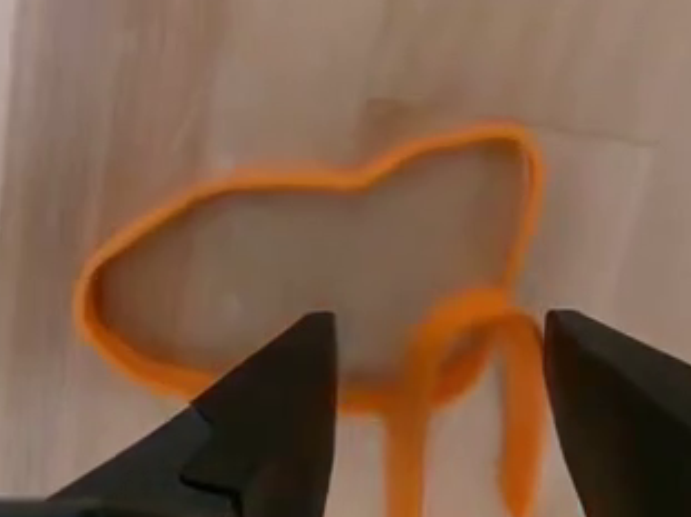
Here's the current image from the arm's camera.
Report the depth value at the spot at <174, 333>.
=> Depth: 10.9 cm.
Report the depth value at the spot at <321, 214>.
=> Depth: 10.7 cm.
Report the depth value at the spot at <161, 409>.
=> Depth: 11.3 cm.
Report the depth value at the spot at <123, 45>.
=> Depth: 9.5 cm.
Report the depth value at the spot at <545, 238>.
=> Depth: 11.5 cm.
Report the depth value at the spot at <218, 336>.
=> Depth: 11.1 cm.
